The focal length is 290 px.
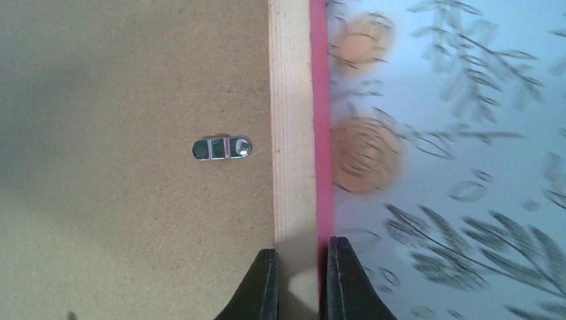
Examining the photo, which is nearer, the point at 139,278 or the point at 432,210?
the point at 432,210

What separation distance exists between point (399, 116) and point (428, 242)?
0.04 metres

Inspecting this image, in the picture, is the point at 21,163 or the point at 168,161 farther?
the point at 21,163

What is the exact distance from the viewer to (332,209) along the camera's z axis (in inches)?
3.97

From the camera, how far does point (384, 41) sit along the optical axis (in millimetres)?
97

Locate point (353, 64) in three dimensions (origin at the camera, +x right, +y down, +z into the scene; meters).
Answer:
(0.024, -0.035, 0.101)

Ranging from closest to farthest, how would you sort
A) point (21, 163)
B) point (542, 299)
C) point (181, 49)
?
point (542, 299) → point (181, 49) → point (21, 163)

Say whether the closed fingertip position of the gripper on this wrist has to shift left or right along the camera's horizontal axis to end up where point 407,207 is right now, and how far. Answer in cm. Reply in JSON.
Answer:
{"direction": "right", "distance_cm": 3.8}

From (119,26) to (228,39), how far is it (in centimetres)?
6.2

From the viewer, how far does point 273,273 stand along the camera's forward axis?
0.08m

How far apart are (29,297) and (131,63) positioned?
0.14 meters

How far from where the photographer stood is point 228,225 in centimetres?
10.9

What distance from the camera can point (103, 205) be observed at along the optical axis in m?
0.14

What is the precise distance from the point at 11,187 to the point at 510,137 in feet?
0.80

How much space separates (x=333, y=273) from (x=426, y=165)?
4.7 cm

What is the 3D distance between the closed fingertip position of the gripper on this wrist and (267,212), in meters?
0.02

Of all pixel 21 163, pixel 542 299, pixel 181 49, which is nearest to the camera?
pixel 542 299

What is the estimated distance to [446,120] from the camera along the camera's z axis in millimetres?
89

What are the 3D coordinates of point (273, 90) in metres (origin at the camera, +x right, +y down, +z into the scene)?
(-0.003, -0.022, 0.087)

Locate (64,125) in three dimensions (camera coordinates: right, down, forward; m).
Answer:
(-0.115, -0.020, 0.148)

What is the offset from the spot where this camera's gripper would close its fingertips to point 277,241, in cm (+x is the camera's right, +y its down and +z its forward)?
(-0.4, -1.0, -0.7)

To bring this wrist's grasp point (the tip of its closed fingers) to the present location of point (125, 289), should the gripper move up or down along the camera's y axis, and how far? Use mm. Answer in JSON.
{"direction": "down", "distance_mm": 24}

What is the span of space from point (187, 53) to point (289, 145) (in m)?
0.06

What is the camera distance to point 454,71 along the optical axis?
0.288 feet

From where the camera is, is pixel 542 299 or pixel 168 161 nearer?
pixel 542 299

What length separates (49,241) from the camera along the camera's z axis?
0.15 meters

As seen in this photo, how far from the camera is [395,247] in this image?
0.09 m
